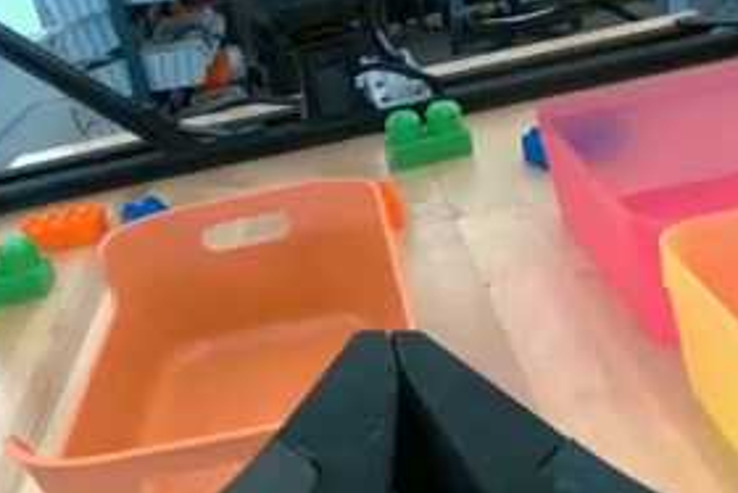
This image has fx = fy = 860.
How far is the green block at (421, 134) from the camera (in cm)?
63.7
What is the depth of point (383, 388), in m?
0.085
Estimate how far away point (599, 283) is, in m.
0.441
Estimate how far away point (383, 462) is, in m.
0.070
